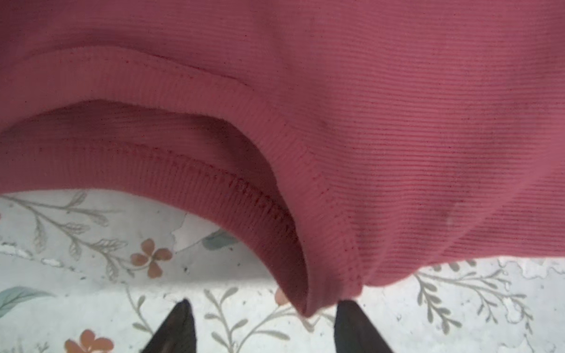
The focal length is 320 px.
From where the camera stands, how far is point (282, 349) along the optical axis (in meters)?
0.14

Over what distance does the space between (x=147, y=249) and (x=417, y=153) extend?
0.10 meters

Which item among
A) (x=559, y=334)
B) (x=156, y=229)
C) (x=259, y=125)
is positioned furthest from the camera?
(x=559, y=334)

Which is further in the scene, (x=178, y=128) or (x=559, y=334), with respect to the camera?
(x=559, y=334)

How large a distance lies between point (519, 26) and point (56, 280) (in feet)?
0.60

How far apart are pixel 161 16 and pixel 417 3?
0.08m

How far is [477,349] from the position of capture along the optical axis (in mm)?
145

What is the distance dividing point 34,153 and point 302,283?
0.332 ft

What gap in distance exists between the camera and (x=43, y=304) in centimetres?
12.6

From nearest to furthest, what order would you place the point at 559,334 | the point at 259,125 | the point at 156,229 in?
the point at 259,125 → the point at 156,229 → the point at 559,334

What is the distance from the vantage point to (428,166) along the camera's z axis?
0.11 meters

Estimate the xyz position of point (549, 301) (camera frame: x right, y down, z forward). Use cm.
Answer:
(10.9, 4.7, 14.1)

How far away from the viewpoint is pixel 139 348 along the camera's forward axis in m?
0.13

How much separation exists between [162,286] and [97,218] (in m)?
0.04

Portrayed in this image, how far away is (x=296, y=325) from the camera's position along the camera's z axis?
13.5 centimetres

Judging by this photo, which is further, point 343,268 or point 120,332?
point 120,332

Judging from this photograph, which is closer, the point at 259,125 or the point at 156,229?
the point at 259,125

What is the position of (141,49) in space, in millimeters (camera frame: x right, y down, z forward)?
(-45, -38, 95)

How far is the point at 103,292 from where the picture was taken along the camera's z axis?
126 millimetres

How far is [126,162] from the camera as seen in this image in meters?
0.11

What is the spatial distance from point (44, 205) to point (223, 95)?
80 mm

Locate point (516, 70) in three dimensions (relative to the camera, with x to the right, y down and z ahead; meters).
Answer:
(0.075, -0.032, 0.101)

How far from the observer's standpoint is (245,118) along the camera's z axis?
99mm
